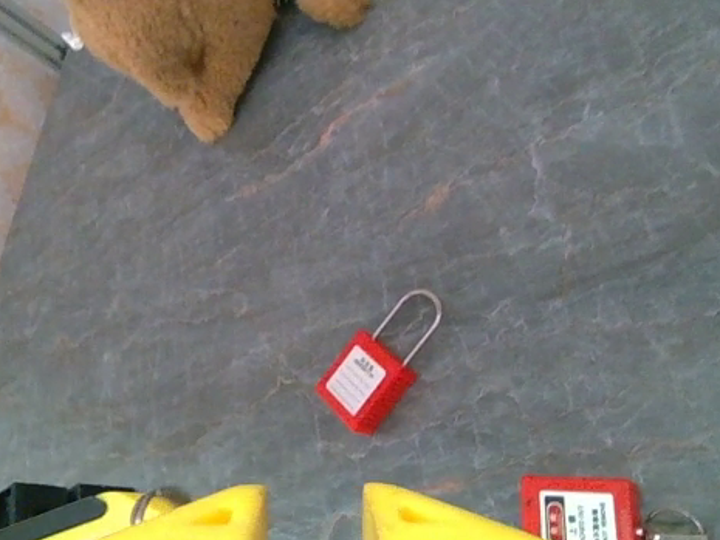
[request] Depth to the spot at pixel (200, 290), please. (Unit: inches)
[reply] 18.1
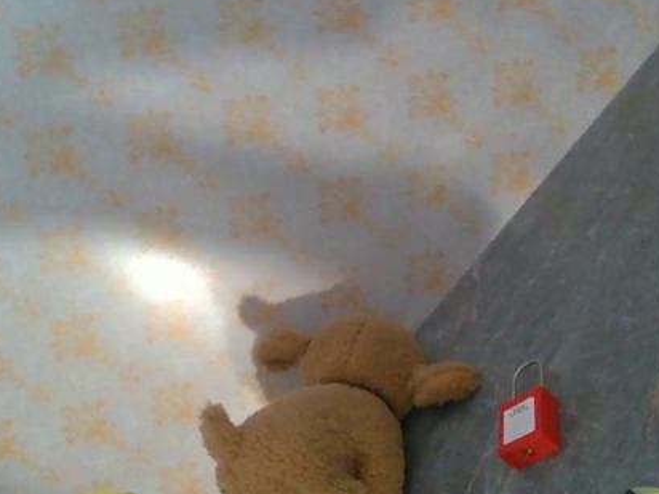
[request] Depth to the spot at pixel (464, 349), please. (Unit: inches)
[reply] 23.0
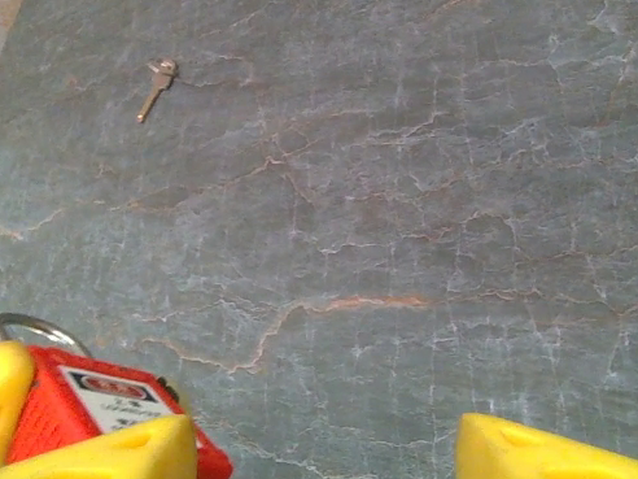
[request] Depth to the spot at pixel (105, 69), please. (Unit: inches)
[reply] 17.4
